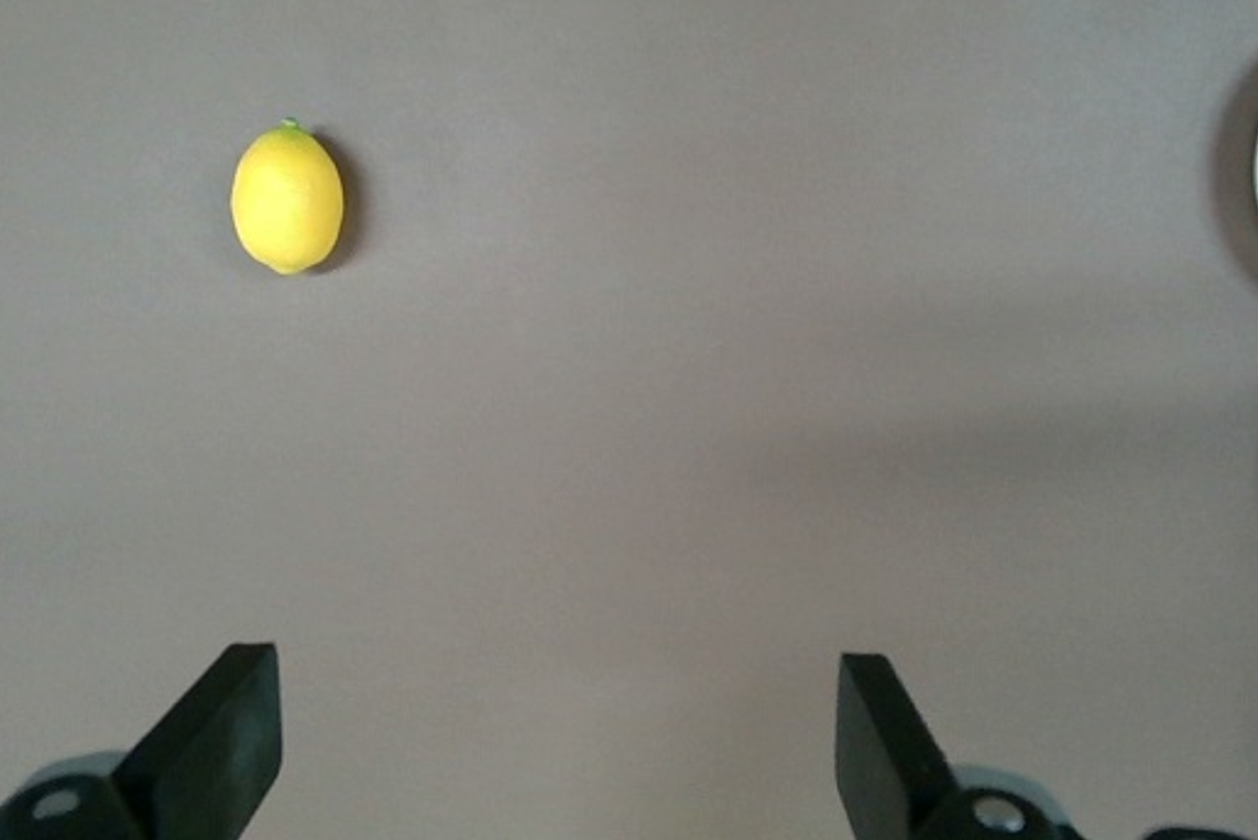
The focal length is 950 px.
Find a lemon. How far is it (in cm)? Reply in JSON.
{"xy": [287, 194], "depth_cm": 55.1}
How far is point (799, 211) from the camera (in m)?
0.61
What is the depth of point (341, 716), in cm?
63.7
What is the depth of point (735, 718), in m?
0.64
